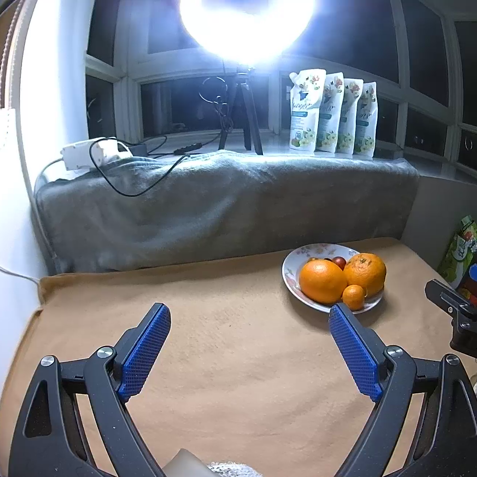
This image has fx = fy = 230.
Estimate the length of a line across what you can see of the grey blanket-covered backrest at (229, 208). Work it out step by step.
Actual span ≈ 18.3 cm
Edge pixels: (222, 151), (235, 256)
Apparent span = √((235 - 222)² + (256 - 151)²) = 106 px
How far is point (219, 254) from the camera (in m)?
0.396
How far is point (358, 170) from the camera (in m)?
0.383
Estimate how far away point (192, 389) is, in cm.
21.9
